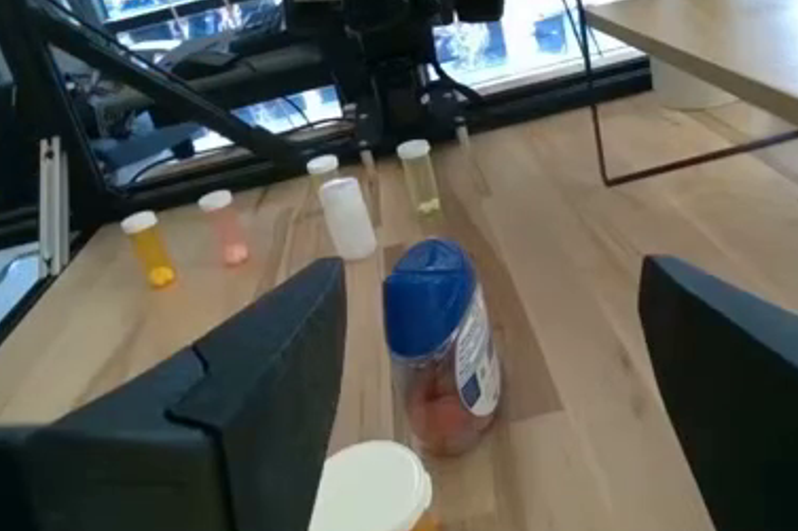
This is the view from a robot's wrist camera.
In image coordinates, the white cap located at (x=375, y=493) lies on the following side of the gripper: left.
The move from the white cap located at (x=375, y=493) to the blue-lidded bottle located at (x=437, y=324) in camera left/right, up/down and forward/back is 2.1 centimetres to the right, 4.2 centimetres up and 7.2 centimetres forward.
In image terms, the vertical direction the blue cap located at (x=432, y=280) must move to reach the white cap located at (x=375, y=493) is down.
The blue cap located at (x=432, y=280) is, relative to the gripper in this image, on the left.
